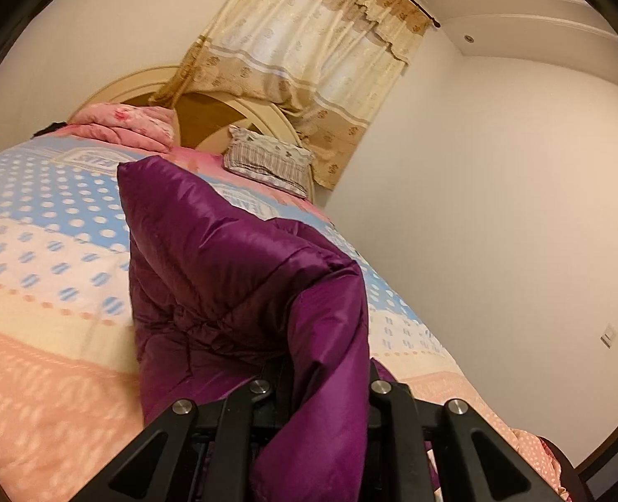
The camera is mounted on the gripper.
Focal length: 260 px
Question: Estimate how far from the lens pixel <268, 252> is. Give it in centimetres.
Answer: Around 10.2 centimetres.

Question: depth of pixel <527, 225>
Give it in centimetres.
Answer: Around 101.4 centimetres.

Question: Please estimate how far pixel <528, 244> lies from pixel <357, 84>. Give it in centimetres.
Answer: Around 151.7 centimetres.

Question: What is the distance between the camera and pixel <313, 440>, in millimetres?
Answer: Around 51 millimetres.

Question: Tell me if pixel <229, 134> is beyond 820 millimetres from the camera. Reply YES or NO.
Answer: YES.

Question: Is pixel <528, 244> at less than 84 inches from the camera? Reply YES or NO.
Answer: YES.

